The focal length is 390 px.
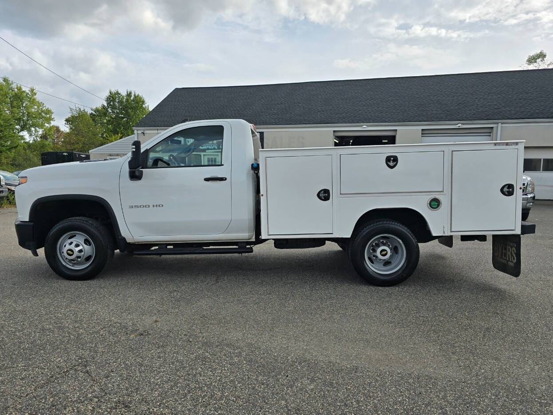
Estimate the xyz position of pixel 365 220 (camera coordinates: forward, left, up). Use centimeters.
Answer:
(510, -117, -17)

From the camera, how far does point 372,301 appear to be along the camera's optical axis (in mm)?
4548

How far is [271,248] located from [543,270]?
4556mm

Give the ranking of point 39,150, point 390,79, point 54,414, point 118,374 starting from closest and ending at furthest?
point 54,414, point 118,374, point 390,79, point 39,150

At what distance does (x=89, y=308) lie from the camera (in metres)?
4.32

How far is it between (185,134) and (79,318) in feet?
8.45

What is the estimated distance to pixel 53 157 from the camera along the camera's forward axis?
986 inches

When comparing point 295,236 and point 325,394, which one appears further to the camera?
point 295,236

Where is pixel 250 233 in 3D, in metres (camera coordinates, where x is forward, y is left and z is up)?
(5.26, 0.35, -0.35)

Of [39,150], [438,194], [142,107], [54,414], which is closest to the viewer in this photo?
[54,414]

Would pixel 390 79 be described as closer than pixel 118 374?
No

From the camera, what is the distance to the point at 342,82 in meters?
23.4

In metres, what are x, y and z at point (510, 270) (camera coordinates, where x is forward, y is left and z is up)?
(4.96, -2.99, -0.80)

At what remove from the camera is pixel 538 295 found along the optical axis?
471 cm

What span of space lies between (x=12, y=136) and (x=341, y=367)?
4738cm

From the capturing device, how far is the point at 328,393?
2673mm

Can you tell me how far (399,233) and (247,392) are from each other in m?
2.97

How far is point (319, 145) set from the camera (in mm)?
19295

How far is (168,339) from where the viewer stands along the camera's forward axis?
140 inches

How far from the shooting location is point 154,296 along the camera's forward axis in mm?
4781

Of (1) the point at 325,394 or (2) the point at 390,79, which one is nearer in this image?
(1) the point at 325,394

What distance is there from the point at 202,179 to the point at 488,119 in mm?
17296

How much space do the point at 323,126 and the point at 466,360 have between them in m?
16.8
